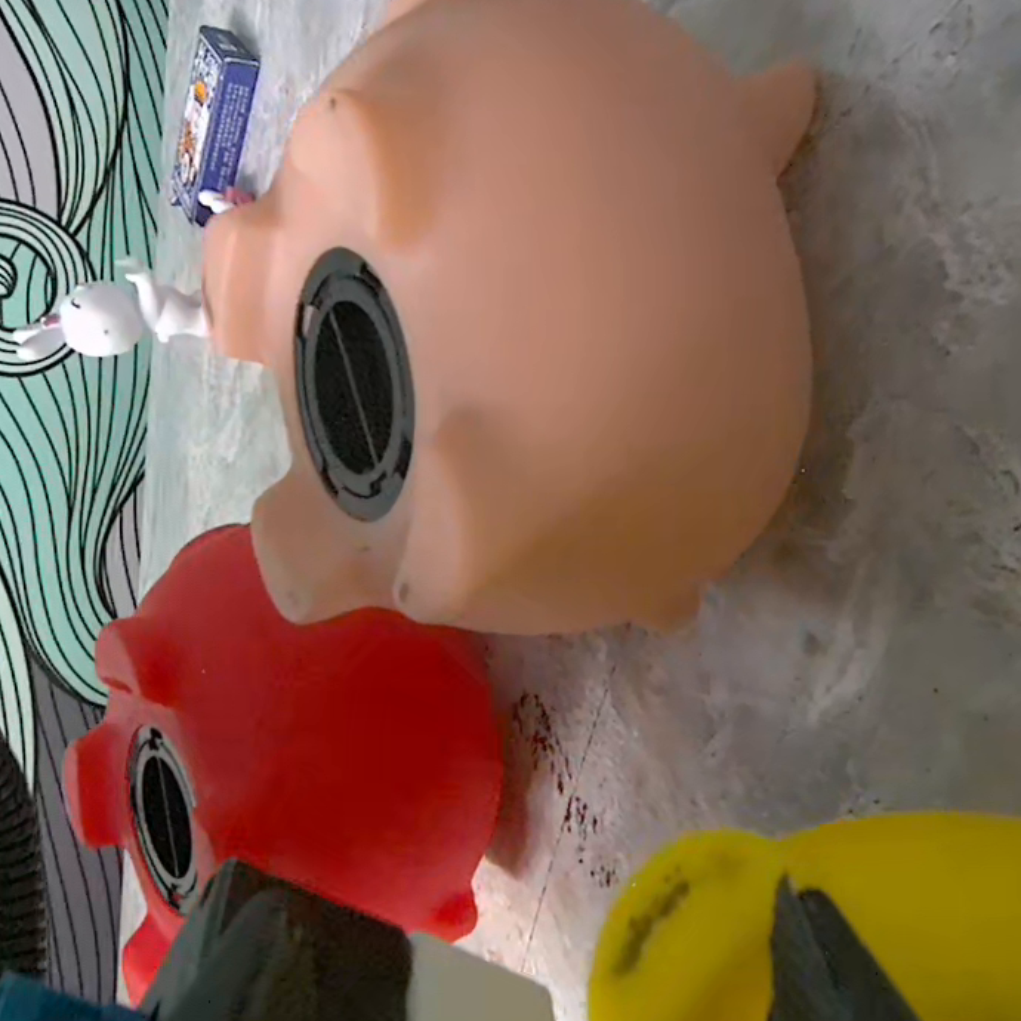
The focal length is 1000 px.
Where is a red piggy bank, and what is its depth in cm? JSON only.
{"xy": [302, 752], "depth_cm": 23.7}
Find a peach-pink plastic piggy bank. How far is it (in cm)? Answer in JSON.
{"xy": [509, 271], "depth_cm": 14.6}
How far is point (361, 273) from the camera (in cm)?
16.3
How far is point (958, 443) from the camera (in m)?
0.18
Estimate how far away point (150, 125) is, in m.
0.78
